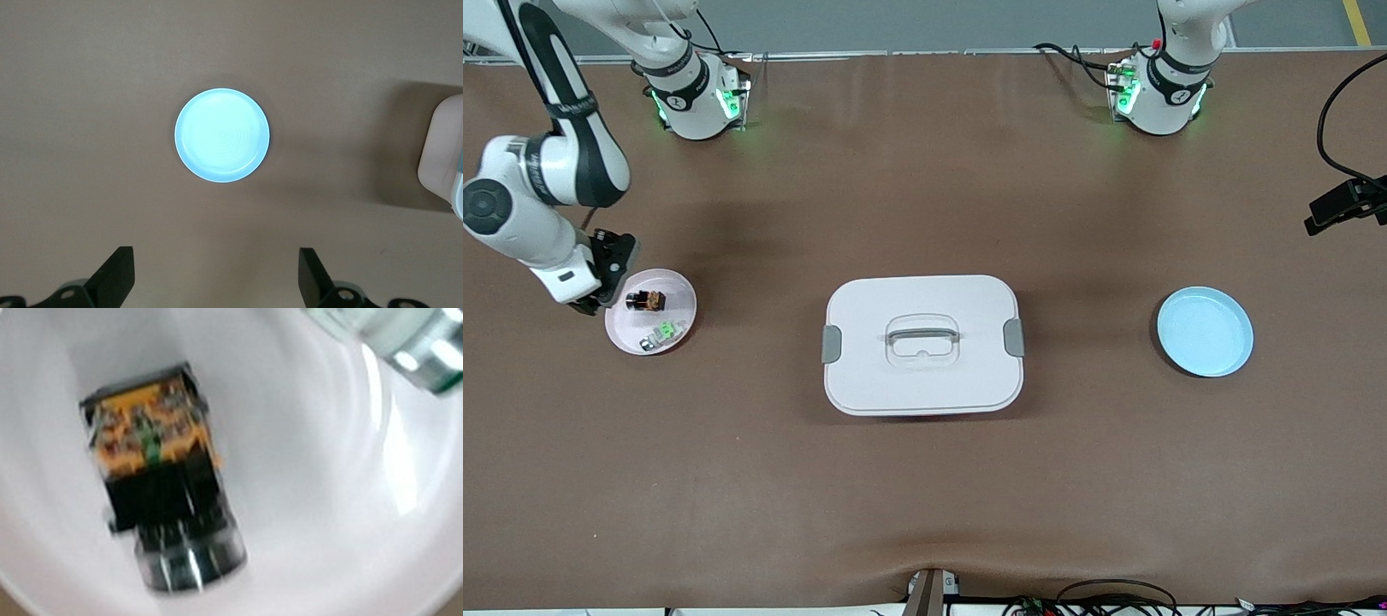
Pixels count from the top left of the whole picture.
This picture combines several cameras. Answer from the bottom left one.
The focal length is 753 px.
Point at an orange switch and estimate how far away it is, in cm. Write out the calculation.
Location: (159, 471)
Opposite edges: (137, 383), (189, 589)
Size in the image = √((189 − 137)² + (589 − 383)²) = 212 px
True size ≈ 6.4 cm
Depth = focal length × true size ÷ size in the image = 753 × 6.4 ÷ 212 = 22.7 cm
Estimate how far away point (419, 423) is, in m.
0.239
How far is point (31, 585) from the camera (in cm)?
25.5
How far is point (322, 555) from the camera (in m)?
0.252
